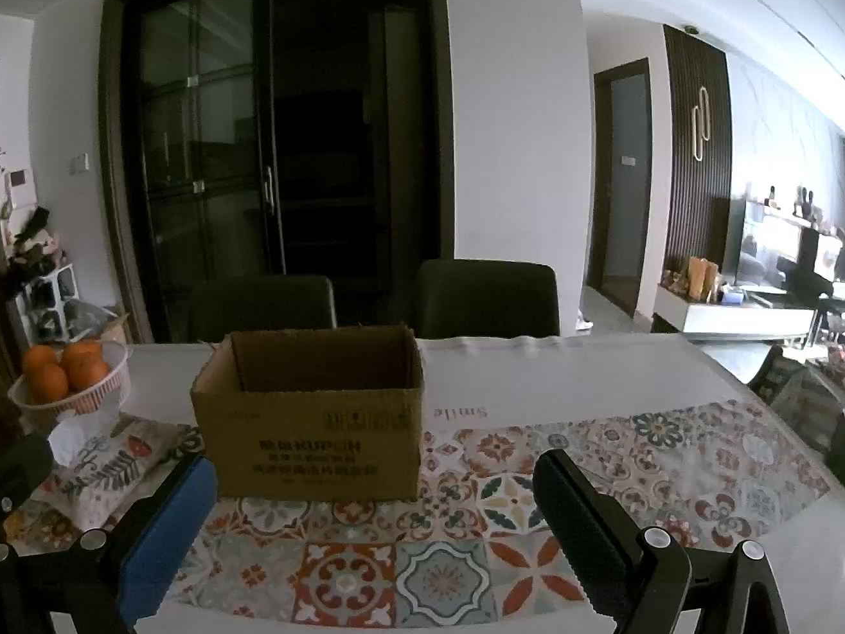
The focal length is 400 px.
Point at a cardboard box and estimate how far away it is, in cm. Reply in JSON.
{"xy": [297, 414], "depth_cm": 36.5}
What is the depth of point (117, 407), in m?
0.451
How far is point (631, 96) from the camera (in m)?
2.255
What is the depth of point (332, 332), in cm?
48.6
